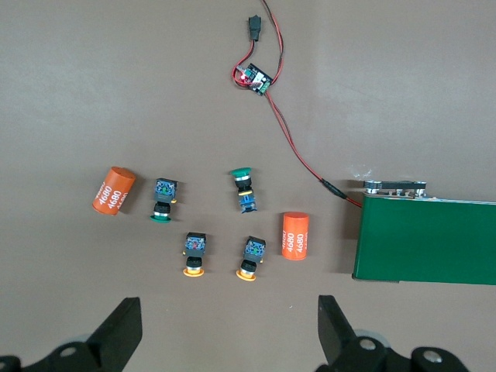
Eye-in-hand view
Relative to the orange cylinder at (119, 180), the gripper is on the right.
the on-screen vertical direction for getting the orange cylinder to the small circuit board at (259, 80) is up
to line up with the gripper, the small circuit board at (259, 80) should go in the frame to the left.
